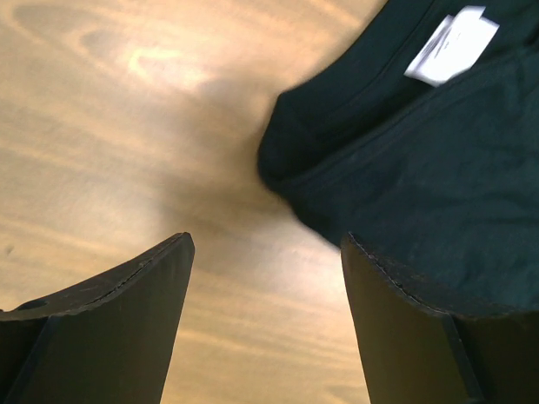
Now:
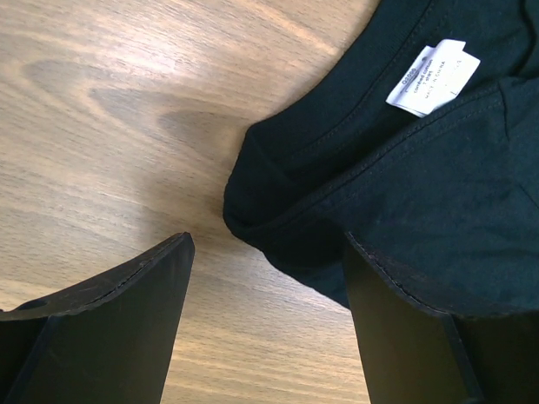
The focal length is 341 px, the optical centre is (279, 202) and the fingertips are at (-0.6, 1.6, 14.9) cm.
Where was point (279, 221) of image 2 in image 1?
[308, 176]
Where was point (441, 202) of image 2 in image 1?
[459, 167]
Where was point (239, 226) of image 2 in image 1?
[270, 179]
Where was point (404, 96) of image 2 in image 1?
[423, 66]
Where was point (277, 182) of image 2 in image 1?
[305, 142]
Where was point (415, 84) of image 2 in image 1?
[434, 54]
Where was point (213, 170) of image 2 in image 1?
[247, 130]
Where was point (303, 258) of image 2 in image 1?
[329, 213]
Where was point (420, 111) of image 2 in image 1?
[438, 80]
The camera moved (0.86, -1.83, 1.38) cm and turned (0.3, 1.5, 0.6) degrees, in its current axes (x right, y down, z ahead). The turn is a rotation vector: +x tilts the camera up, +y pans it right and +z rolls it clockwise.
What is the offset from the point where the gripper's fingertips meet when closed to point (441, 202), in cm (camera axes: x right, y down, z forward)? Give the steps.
Match in image 1: (459, 167)
Lens distortion: small
Corrected for the turn = (459, 167) rotated by (-0.3, -1.5, -0.6) degrees = (447, 167)
Shift in y = 167 - 202 = -35 px
Pixels from centre = 167 - 202 = -35 px
Depth = (focal length × move down - pixels from centre × move ahead) / shift = (341 × (-1.83) - (-35) × 1.38) / (-35) = (-624.03 - (-48.3)) / (-35) = -575.73 / (-35) = 16.4 cm
Right of the camera = (x - centre x) × depth / focal length = (441 - 279) × 16.4 / 341 = 7.8 cm
Down from the camera = (y - centre y) × depth / focal length = (202 - 202) × 16.4 / 341 = 0.0 cm
Offset = (right, down, depth) - fingertips = (7.8, 0.0, 16.4) - (-0.6, 1.6, 14.9) = (8.4, -1.6, 1.5) cm
If I closed now, would that point be between the fingertips? no
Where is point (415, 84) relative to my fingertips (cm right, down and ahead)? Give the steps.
Match in image 1: (434, 54)
Lens distortion: small
Corrected for the turn = (434, 54) rotated by (-0.3, -1.5, -0.6) degrees = (422, 56)
Shift in y = 56 - 84 = -28 px
Pixels from centre = 56 - 202 = -146 px
Depth = (focal length × move down - pixels from centre × move ahead) / shift = (341 × (-1.83) - (-146) × 1.38) / (-28) = (-624.03 - (-201.48)) / (-28) = -422.55 / (-28) = 15.1 cm
Right of the camera = (x - centre x) × depth / focal length = (415 - 279) × 15.1 / 341 = 6.0 cm
Down from the camera = (y - centre y) × depth / focal length = (84 - 202) × 15.1 / 341 = -5.2 cm
Offset = (right, down, depth) - fingertips = (6.0, -5.2, 15.1) - (-0.6, 1.6, 14.9) = (6.6, -6.8, 0.2) cm
If I closed now, would that point be between the fingertips? no
